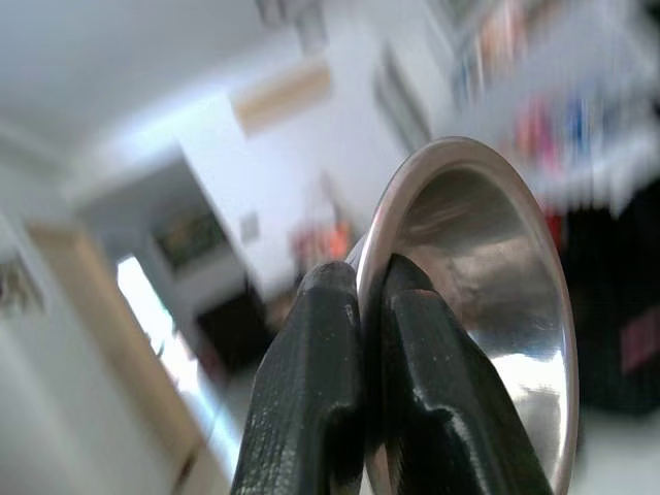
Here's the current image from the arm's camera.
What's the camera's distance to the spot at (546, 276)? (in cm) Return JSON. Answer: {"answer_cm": 16.2}
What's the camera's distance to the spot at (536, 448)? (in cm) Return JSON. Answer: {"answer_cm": 15.8}
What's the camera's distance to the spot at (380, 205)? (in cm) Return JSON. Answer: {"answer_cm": 8.9}
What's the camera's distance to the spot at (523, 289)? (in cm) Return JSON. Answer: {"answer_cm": 16.5}
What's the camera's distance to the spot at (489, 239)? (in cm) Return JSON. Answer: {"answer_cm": 15.9}
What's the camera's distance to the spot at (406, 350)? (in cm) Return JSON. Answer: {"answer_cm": 6.4}
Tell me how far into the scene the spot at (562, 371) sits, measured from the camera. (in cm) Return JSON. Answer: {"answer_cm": 16.2}
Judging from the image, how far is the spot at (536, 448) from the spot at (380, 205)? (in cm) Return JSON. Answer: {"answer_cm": 12.8}
